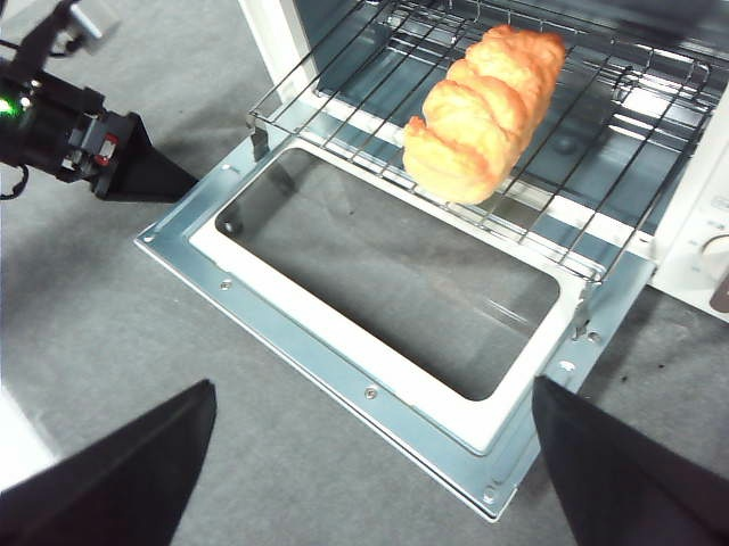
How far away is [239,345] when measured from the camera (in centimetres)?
35.0

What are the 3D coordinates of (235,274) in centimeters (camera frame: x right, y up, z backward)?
(-9.4, -0.2, -35.0)

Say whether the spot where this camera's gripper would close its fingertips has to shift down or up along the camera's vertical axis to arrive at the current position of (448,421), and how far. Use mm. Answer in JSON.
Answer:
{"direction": "down", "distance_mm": 52}

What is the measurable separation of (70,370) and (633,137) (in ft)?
1.395

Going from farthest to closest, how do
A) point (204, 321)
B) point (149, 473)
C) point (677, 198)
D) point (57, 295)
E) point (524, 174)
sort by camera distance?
point (57, 295) > point (204, 321) > point (524, 174) > point (677, 198) > point (149, 473)

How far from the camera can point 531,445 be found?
26.7cm

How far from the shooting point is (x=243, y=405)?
0.327 m

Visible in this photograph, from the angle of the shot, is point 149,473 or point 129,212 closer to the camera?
point 149,473

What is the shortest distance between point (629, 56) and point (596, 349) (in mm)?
213

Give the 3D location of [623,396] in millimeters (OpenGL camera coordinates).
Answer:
(141, -71, -291)

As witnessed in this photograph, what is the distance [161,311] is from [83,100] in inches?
5.90

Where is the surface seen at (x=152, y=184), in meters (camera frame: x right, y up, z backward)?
(-0.166, 0.065, -0.388)

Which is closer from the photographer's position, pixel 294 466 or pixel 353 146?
pixel 294 466

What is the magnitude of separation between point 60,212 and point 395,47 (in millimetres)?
317

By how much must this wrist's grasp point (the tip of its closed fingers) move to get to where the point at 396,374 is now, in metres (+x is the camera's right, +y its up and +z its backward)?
(0.013, -0.030, -0.174)

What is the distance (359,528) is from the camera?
28.0 centimetres

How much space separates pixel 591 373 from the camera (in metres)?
0.301

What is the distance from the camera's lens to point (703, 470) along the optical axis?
80 millimetres

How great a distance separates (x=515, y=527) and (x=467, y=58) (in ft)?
0.833

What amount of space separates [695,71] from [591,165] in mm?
85

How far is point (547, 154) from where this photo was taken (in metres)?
0.364

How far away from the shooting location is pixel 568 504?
0.341ft

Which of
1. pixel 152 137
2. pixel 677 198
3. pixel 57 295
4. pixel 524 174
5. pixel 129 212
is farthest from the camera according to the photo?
pixel 152 137

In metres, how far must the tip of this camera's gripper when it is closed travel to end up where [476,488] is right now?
0.166

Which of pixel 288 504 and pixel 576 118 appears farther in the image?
pixel 576 118

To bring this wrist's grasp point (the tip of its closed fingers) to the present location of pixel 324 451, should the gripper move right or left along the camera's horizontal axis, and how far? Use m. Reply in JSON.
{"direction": "left", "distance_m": 0.030}

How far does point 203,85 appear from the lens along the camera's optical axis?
1.619 feet
